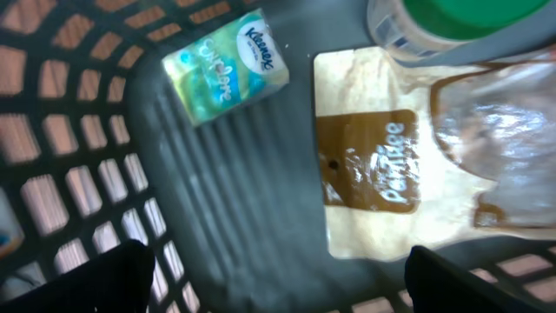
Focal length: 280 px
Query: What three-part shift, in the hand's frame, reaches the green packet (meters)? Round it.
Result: 0.03 m to the left / 0.04 m up / 0.12 m forward
